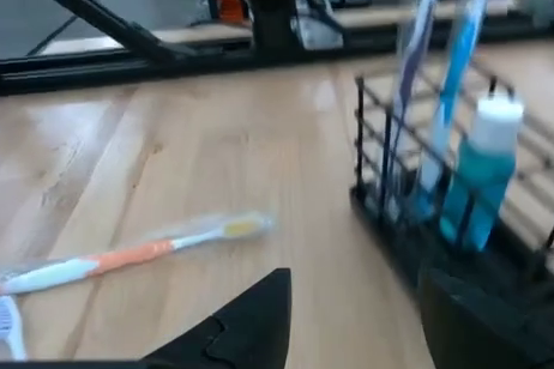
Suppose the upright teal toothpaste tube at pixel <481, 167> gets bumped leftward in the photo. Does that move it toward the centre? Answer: yes
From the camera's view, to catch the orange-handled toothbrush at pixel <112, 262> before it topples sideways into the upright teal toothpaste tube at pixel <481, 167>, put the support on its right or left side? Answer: right
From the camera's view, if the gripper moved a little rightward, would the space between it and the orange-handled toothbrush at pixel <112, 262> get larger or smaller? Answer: larger
